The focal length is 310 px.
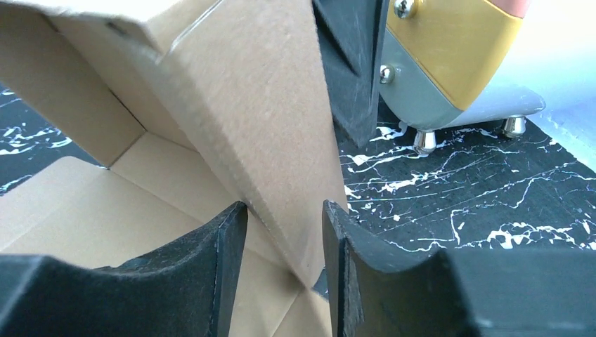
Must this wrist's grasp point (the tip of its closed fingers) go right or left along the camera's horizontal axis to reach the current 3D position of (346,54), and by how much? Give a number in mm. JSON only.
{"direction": "right", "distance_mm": 31}

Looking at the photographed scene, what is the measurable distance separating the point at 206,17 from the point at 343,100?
8.4 centimetres

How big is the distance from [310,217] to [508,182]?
0.280 metres

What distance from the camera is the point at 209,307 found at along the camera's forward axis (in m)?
0.087

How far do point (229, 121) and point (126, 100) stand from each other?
236mm

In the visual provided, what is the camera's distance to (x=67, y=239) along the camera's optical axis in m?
0.273

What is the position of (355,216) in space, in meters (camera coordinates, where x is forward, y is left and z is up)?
(0.304, -0.056, -0.045)

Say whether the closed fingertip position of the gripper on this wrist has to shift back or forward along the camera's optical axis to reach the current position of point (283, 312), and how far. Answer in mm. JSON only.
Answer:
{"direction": "forward", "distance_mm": 92}

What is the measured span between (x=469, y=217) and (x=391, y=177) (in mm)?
87

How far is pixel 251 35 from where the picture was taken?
3.78 inches

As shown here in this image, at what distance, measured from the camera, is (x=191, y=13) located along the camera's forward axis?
0.079 m

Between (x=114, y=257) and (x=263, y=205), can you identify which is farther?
(x=114, y=257)

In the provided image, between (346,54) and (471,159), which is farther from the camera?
(471,159)

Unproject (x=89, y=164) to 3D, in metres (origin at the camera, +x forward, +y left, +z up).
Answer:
(0.325, 0.225, 0.008)

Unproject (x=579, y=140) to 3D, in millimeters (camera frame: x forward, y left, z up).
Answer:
(378, -352, 40)

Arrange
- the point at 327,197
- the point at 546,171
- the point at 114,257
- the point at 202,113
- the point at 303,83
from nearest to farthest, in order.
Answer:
the point at 202,113, the point at 303,83, the point at 327,197, the point at 114,257, the point at 546,171

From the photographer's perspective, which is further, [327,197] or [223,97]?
[327,197]

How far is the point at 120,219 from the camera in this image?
0.937 feet

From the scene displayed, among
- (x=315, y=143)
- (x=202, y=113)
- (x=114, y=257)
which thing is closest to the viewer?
(x=202, y=113)

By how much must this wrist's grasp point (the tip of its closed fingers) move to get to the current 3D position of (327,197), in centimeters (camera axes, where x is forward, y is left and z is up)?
(3.9, -2.5, 0.2)

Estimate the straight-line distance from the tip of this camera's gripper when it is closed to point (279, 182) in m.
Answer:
0.017

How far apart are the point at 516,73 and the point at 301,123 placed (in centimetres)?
21.1

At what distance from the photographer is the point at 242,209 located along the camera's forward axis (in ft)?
0.452

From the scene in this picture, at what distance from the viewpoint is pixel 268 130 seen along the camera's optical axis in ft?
0.392

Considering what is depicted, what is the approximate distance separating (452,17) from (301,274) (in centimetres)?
23.7

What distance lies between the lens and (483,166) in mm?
352

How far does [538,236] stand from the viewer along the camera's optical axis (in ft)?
0.976
